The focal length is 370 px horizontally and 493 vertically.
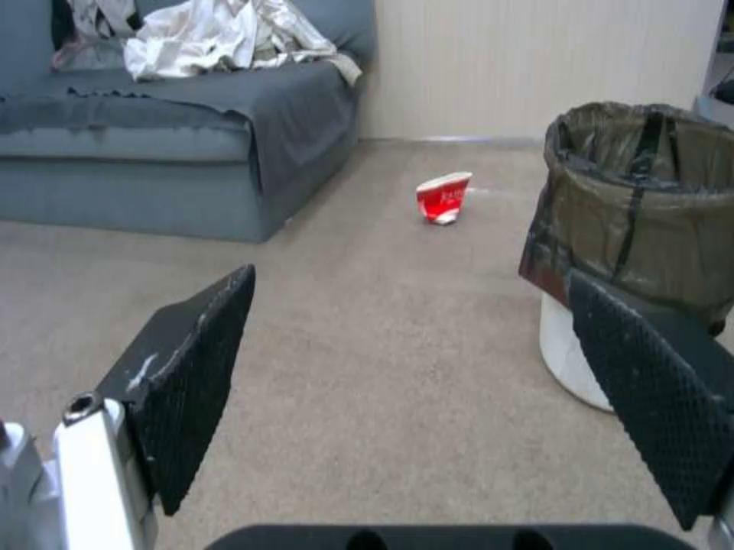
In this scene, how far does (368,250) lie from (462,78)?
79.6cm

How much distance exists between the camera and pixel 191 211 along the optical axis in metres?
0.97

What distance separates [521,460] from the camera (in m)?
0.45

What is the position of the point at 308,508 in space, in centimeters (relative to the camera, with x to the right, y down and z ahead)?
(-6.5, 19.5, 42.5)

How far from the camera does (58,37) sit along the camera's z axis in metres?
1.52

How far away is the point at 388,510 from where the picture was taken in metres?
0.42

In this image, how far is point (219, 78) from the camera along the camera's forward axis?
3.305 ft

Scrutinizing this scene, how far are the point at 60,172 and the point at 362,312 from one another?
0.97m

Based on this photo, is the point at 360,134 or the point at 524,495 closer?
the point at 524,495

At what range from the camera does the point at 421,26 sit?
1357 millimetres

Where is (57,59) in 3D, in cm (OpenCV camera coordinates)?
(-122.5, -65.4, 148.0)

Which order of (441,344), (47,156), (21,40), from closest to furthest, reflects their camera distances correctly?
(441,344) → (47,156) → (21,40)

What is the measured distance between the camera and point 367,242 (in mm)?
919

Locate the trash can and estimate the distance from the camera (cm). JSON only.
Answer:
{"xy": [634, 237], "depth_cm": 40.6}

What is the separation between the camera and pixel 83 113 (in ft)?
3.11

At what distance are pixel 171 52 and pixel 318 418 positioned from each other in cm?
97.3

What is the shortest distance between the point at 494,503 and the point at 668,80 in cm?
137.0

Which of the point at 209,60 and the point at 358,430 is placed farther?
the point at 209,60
